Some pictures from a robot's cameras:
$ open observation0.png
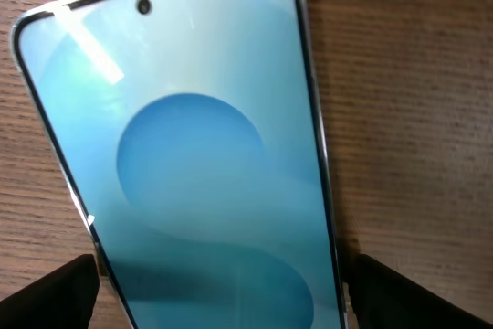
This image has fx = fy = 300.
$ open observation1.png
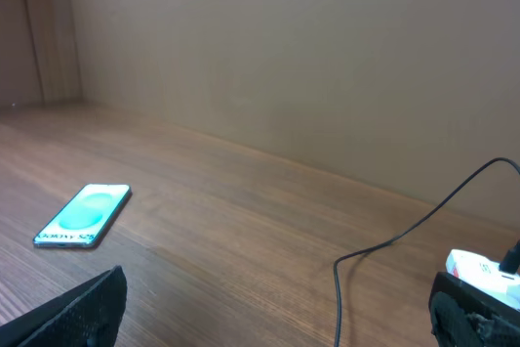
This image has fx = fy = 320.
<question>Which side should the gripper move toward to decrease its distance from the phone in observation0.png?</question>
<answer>left</answer>
